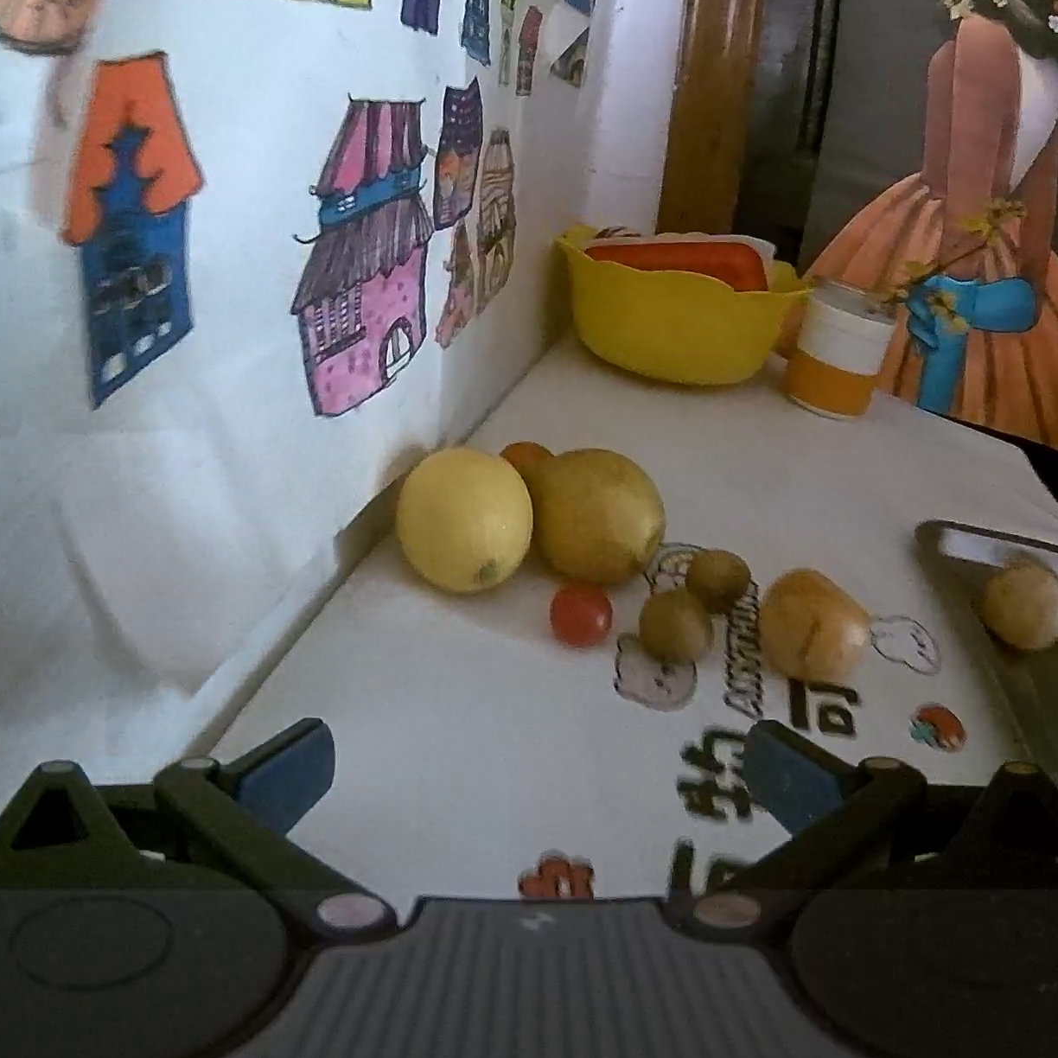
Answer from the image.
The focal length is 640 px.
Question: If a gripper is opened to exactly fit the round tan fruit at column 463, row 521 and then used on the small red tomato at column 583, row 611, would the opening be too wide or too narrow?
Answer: too wide

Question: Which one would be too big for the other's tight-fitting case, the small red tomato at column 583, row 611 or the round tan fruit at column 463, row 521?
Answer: the round tan fruit

